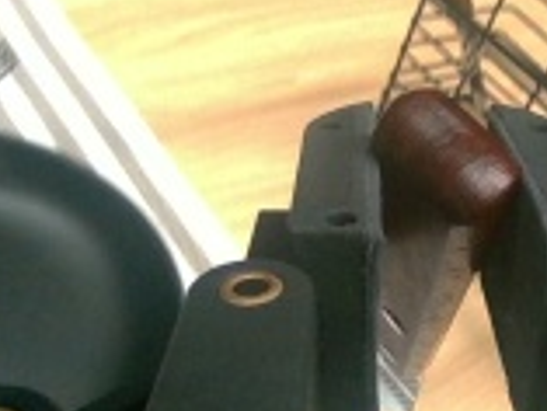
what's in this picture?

a dark gripper is around a utensil with a brown handle, with a dark round pan-like object on the left and a wire basket at the top right, over a light wood surface.

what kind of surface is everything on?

a light wood-look tabletop

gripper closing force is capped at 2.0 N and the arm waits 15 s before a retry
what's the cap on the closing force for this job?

the closing force is capped at 2.0 N.

Depth of the spot at pixel column 454, row 367 from the viewer? Answer in a sentence.

The distance between the lens and the spot at pixel column 454, row 367 is 35.2 cm.

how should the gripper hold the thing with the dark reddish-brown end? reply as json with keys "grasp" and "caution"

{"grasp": "close the jaws firmly around the rounded brown handle", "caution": "keep clear of the metal part below it and don't bump the nearby wire basket"}

